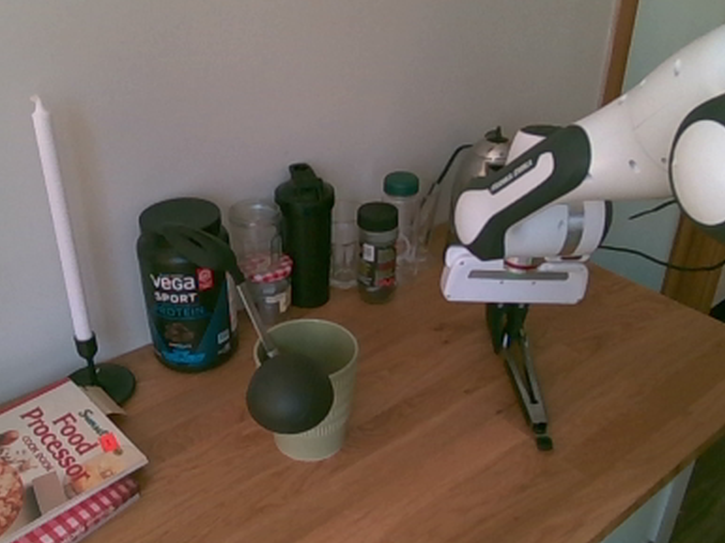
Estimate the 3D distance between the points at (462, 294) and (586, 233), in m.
0.22
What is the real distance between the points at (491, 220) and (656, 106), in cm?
24.1
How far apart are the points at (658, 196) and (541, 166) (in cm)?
10.8
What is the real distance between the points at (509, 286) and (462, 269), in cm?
7.3
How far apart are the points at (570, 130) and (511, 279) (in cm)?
35.7
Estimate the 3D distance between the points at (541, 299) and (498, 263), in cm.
9.0
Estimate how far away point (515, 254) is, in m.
0.85
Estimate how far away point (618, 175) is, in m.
0.66
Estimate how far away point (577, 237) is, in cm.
84.4
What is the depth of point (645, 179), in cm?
64.3
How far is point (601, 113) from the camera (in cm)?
67.2
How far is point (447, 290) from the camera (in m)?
1.02
